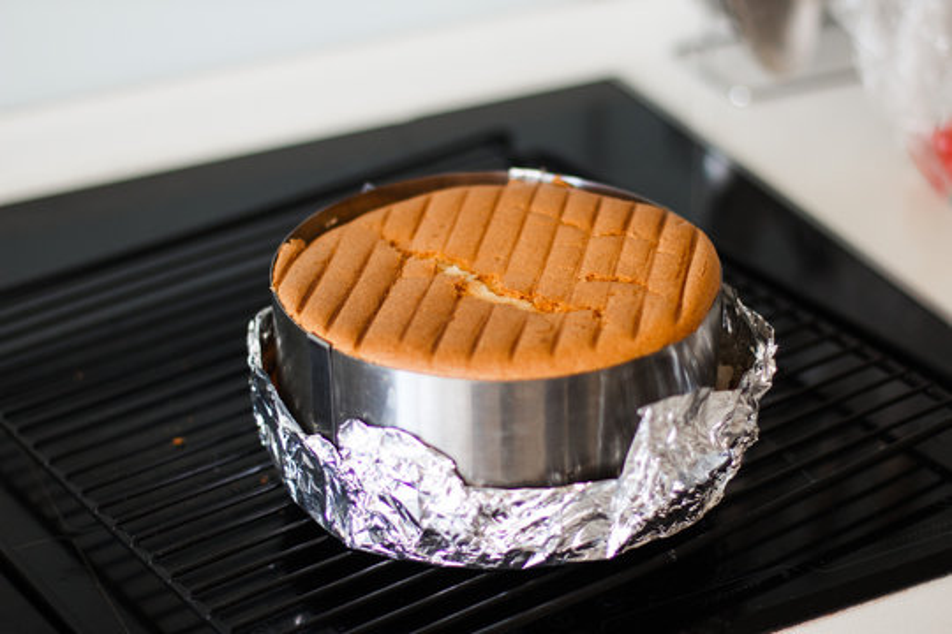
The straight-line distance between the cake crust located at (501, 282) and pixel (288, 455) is 13 centimetres.
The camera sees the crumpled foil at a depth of 88 centimetres.
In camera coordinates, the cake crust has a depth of 94 centimetres.
